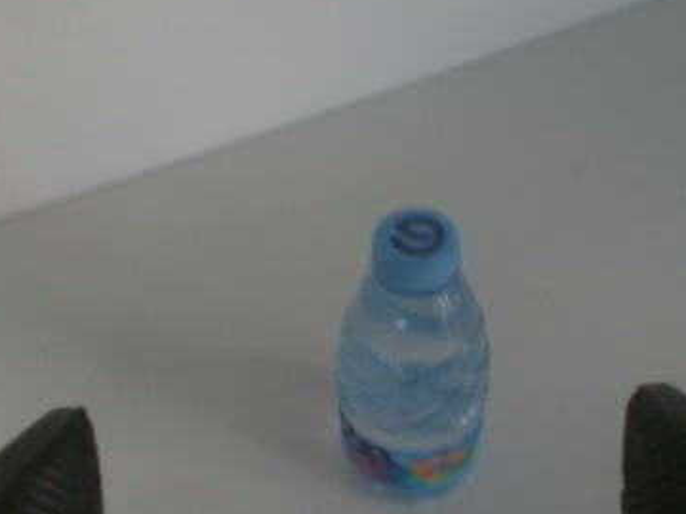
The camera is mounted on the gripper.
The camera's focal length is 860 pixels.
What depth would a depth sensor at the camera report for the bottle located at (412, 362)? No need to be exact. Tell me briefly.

Around 322 mm.

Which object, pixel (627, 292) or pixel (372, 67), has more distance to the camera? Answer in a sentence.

Pixel (372, 67) is further away.

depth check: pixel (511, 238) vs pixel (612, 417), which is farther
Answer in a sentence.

Pixel (511, 238), it's more distant.

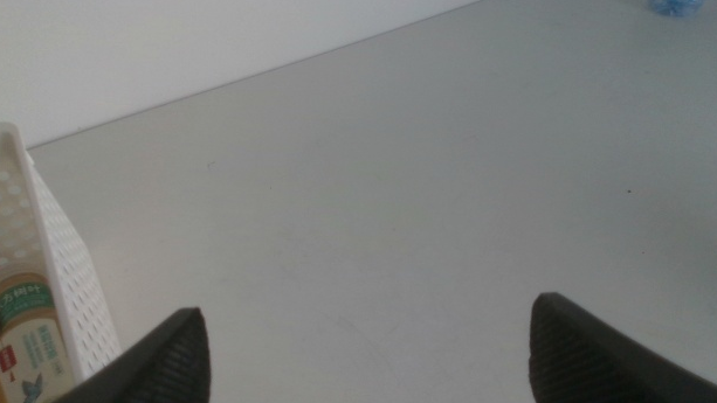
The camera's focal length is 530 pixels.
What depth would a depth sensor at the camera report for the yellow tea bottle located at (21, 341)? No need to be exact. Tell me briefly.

Around 367 mm.

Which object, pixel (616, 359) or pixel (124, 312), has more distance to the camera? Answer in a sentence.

Pixel (124, 312) is further away.

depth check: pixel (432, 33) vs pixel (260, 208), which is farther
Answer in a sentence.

Pixel (432, 33), it's more distant.

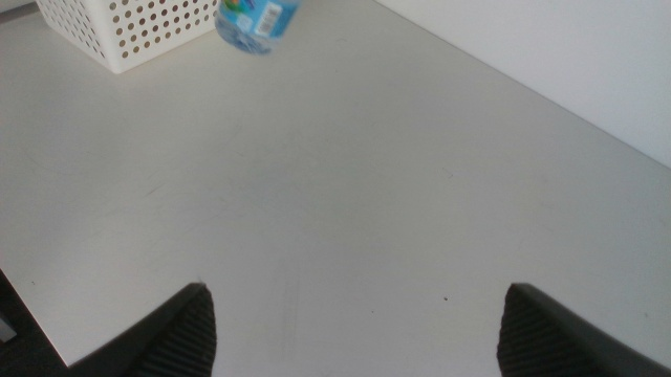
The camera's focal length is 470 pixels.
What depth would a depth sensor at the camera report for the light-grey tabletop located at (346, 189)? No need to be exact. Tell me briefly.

Around 506 mm.

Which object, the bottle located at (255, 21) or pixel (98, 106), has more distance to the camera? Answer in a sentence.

Pixel (98, 106) is further away.

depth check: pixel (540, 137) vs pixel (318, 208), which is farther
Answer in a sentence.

Pixel (540, 137), it's more distant.

